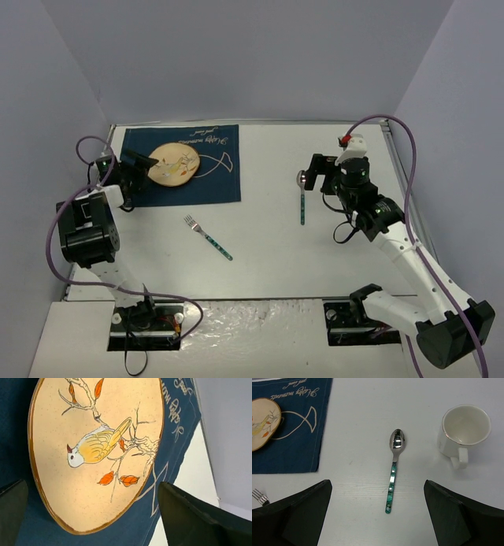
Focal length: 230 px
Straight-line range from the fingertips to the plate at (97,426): 9.4 centimeters.
